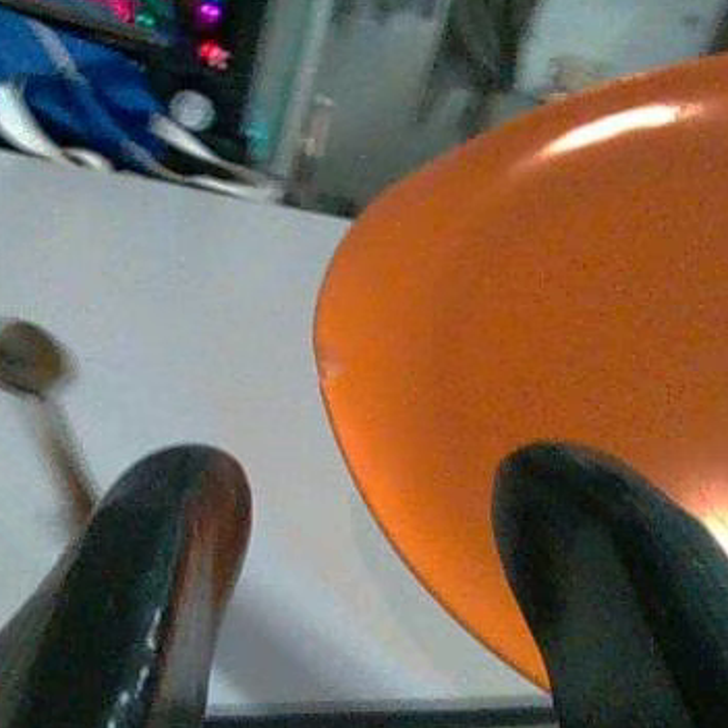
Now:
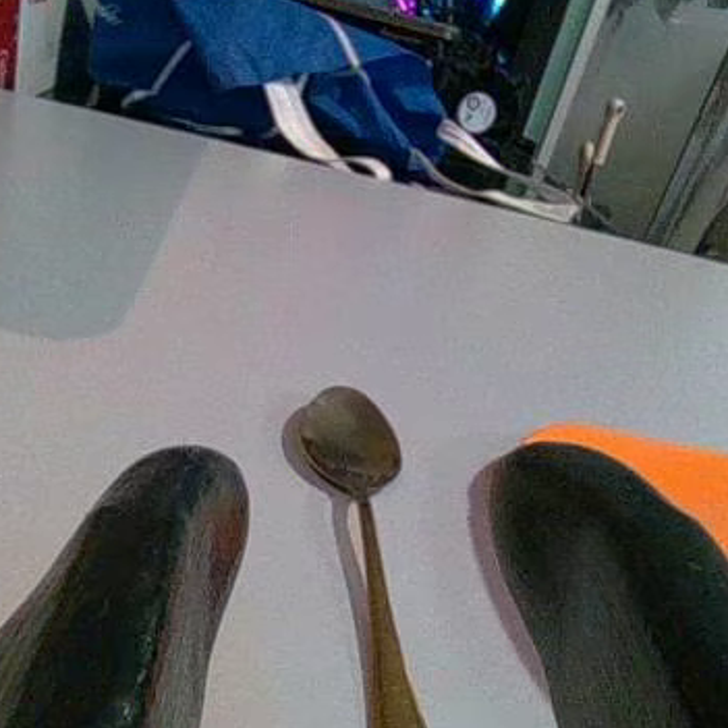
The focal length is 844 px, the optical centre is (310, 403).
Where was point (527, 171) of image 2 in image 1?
[243, 160]
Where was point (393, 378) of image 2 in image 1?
[78, 321]
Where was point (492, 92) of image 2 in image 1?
[206, 91]
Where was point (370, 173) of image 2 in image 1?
[87, 164]
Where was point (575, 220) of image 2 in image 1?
[278, 201]
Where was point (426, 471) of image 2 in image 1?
[94, 384]
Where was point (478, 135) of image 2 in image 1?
[192, 130]
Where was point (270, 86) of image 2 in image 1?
out of view
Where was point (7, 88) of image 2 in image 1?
out of view
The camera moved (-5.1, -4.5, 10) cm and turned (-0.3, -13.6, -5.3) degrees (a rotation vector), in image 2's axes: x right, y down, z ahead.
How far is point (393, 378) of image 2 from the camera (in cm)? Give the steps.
Same point in image 1: (78, 321)
Lens distortion: small
Corrected for the turn = (78, 321) rotated by (0.3, 13.6, 5.3) degrees = (292, 308)
Disparity in x = 292 − 393 = -101 px
Pixels from centre = 292 − 310 = -18 px
Depth = (focal length × move right − pixels from centre × move ahead) ÷ disparity = (844 × (-5.1) − (-18) × 10) ÷ (-101) = (-4304.4 − (-180)) ÷ (-101) = -4124.4 ÷ (-101) = 40.8 cm
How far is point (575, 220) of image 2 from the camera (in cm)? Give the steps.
Same point in image 1: (278, 201)
Lens distortion: small
Corrected for the turn = (278, 201) rotated by (0.3, 13.6, 5.3) degrees = (500, 199)
Disparity in x = 500 − 575 = -75 px
Pixels from centre = 500 − 310 = 190 px
Depth = (focal length × move right − pixels from centre × move ahead) ÷ disparity = (844 × (-5.1) − 190 × 10) ÷ (-75) = (-4304.4 − 1900) ÷ (-75) = -6204.4 ÷ (-75) = 82.7 cm
